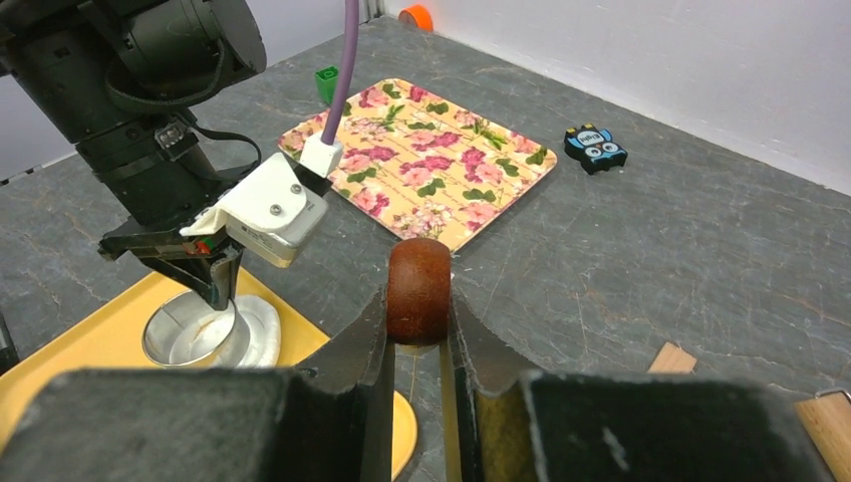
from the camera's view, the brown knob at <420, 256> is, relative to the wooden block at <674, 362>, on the left.
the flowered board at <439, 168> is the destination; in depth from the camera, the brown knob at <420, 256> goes farther
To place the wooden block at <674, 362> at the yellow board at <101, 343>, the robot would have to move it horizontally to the left in the image.
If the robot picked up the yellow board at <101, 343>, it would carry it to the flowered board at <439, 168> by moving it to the right in the frame.
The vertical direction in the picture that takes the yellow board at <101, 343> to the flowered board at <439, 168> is up.
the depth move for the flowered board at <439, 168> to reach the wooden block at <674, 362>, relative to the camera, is closer
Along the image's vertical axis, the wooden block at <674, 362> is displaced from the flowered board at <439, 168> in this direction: down.
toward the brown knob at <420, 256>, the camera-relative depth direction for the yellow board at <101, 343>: closer
